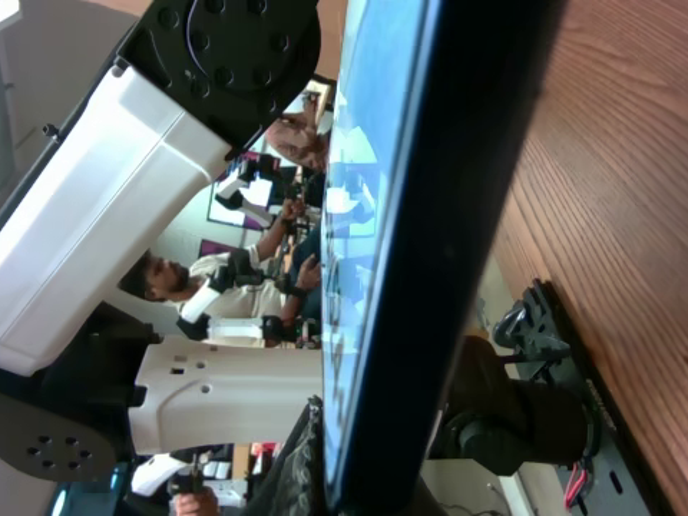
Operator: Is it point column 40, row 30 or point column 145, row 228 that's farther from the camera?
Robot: Point column 40, row 30.
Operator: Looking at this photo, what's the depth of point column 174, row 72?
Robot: ~18.0 cm.
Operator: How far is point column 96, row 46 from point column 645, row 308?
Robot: ~416.6 cm.
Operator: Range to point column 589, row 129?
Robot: ~48.0 cm.
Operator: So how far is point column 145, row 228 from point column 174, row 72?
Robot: ~7.6 cm.
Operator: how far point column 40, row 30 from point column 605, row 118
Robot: ~423.5 cm.
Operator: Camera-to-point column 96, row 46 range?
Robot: ~355.5 cm.
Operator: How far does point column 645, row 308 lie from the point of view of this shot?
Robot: ~36.8 cm.
